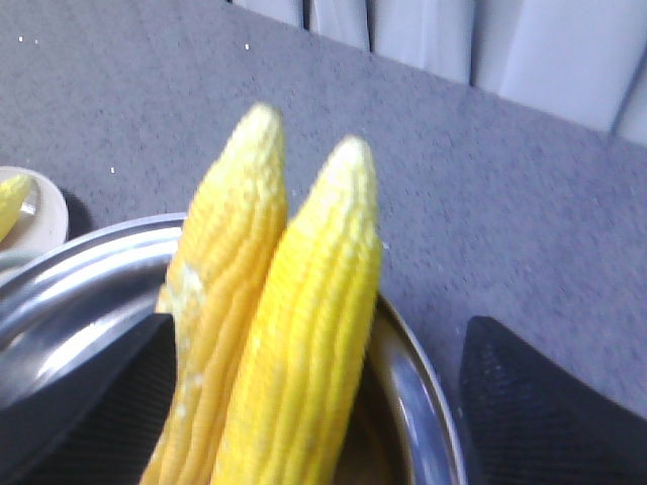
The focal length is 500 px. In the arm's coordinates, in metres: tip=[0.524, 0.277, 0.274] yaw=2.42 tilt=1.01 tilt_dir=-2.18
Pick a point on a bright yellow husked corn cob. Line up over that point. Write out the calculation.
Bright yellow husked corn cob: pixel (299, 369)
Going straight down, the gripper lands at: (368, 468)
Error right in the picture ≈ -0.018 m
Error up in the picture ≈ 0.019 m
Picture right, in the arm's axes = (cos(yaw), sin(yaw)) = (cos(2.42), sin(2.42)) = (-0.751, 0.661)
Picture up, in the arm's axes = (-sin(yaw), cos(yaw)) = (-0.661, -0.751)
Move = error right × picture right + error up × picture up = -0.018 × (-0.751, 0.661) + 0.019 × (-0.661, -0.751) = (0.001, -0.026) m
Goal = tip + move = (0.524, 0.277) + (0.001, -0.026) = (0.525, 0.251) m
Length of the move = √(0.001² + (-0.026)²) = 0.026 m
Lined up before moving (within 0.02 m)? 0.026 ≥ 0.02, so no
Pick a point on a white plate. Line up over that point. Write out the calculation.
White plate: pixel (36, 232)
Going straight down, the gripper lands at: (368, 468)
Error right in the picture ≈ -0.272 m
Error up in the picture ≈ 0.197 m
Picture right, in the arm's axes = (cos(yaw), sin(yaw)) = (cos(2.42), sin(2.42)) = (-0.751, 0.661)
Picture up, in the arm's axes = (-sin(yaw), cos(yaw)) = (-0.661, -0.751)
Move = error right × picture right + error up × picture up = -0.272 × (-0.751, 0.661) + 0.197 × (-0.661, -0.751) = (0.074, -0.328) m
Goal = tip + move = (0.524, 0.277) + (0.074, -0.328) = (0.598, -0.051) m
Length of the move = √(0.074² + (-0.328)²) = 0.336 m
Lined up before moving (within 0.02 m)? 0.336 ≥ 0.02, so no
